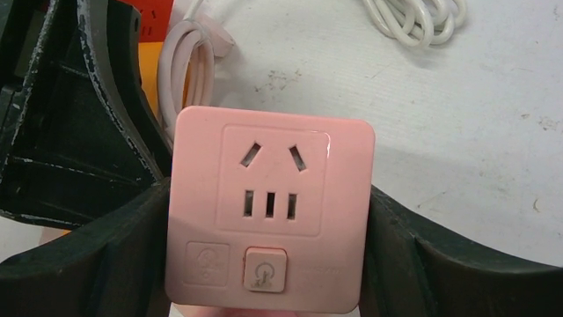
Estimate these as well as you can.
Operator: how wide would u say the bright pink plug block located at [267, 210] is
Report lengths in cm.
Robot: 5.5 cm
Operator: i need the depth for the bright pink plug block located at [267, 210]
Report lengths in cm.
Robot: 10.6 cm
